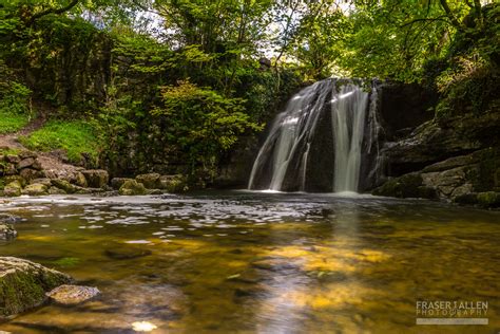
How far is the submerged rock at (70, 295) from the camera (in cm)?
264.3
